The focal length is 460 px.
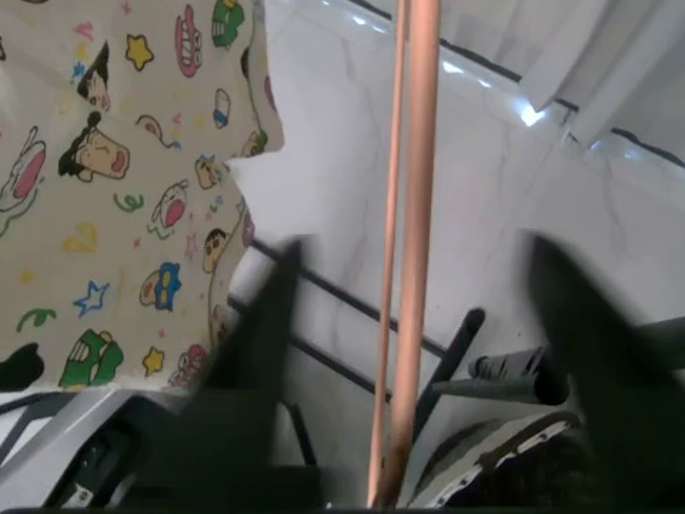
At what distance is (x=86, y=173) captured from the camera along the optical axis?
0.309m

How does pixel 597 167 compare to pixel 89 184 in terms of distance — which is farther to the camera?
pixel 597 167

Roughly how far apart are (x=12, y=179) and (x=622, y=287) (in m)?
1.152

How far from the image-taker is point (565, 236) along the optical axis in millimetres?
1078

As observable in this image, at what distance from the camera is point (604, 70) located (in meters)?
0.924

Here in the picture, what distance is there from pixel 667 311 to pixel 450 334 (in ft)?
1.682

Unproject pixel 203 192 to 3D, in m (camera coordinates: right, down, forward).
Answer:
(-0.130, -0.061, 0.447)

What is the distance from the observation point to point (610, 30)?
0.829 meters

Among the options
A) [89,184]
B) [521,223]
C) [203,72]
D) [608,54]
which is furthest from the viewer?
[521,223]

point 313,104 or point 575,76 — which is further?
point 313,104

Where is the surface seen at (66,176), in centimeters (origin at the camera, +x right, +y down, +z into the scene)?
(-16.9, -4.9, 29.4)

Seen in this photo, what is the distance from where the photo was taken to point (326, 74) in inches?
48.34

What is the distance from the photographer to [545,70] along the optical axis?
3.312 ft

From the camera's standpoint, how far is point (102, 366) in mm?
354

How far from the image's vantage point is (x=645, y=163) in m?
1.079

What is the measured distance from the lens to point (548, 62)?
0.988 meters

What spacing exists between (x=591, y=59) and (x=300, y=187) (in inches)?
28.02

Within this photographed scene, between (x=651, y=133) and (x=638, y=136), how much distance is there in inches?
1.28

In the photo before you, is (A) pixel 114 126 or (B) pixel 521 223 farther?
(B) pixel 521 223

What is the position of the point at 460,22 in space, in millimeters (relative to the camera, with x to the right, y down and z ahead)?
(294, -588, 1128)

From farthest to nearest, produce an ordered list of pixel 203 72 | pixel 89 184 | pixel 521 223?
pixel 521 223
pixel 203 72
pixel 89 184

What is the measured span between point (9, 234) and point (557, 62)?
1025 millimetres

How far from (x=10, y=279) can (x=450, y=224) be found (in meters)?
0.953
